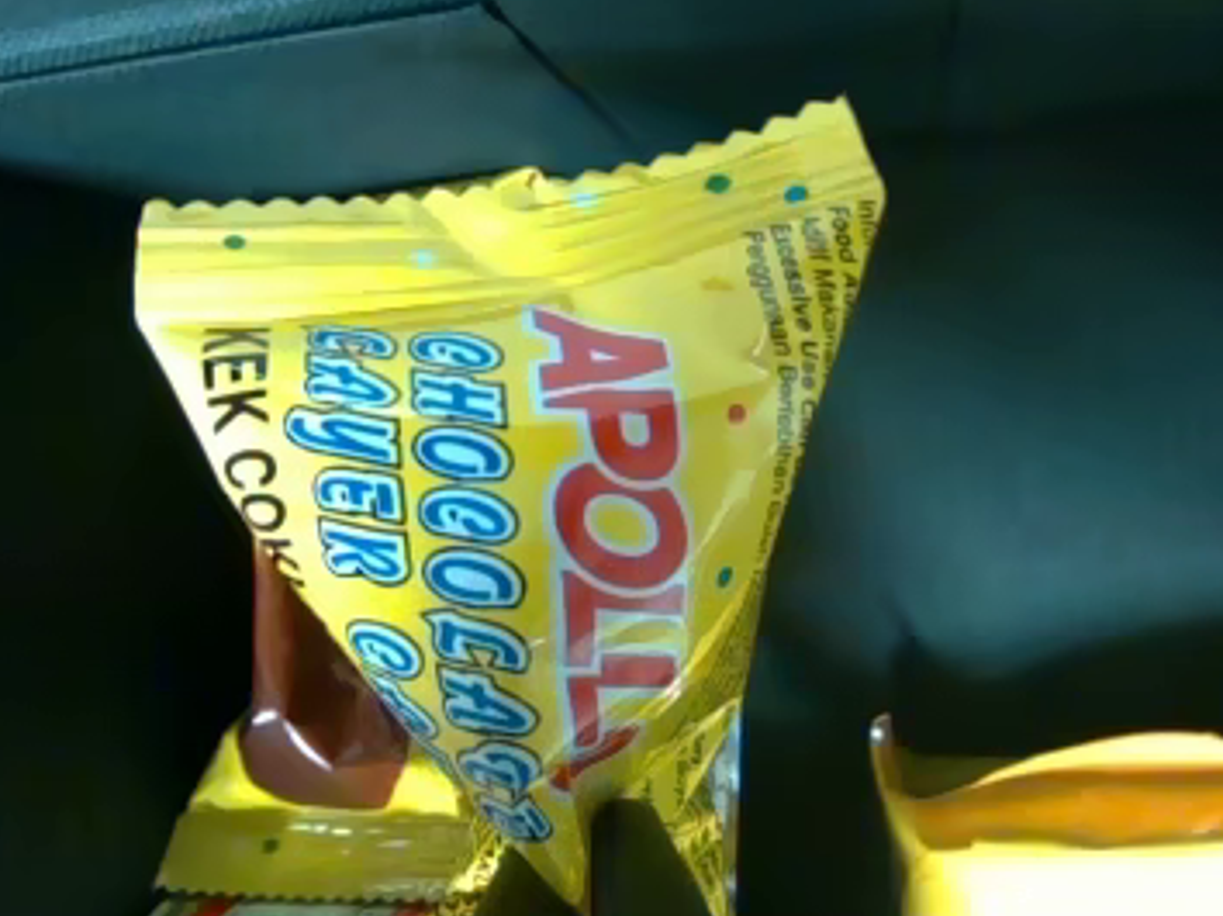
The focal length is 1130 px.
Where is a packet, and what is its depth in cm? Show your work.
Pixel: (495, 368)
Endpoints: (499, 179), (593, 812)
Apparent size = √((593 − 499)² + (812 − 179)²) = 640 px
Actual size ≈ 4.9 cm
Depth = focal length × actual size ÷ apparent size = 1130 × 4.9 ÷ 640 = 8.7 cm
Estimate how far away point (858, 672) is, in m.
0.17
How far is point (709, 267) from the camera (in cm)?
8.6
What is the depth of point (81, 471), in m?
0.15
